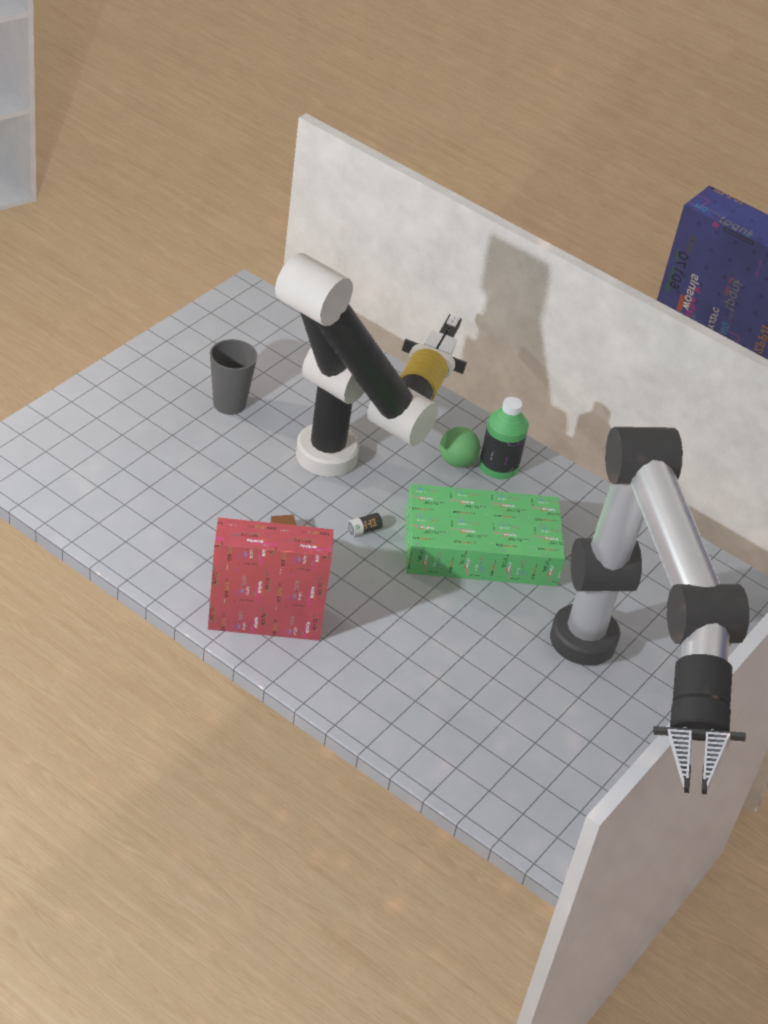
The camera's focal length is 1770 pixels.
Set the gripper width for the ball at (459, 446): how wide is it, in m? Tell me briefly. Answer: roughly 0.06 m
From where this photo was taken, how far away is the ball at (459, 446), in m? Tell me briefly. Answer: 2.86 m or so.
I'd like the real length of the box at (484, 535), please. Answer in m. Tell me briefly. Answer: I'd put the box at (484, 535) at 0.24 m.
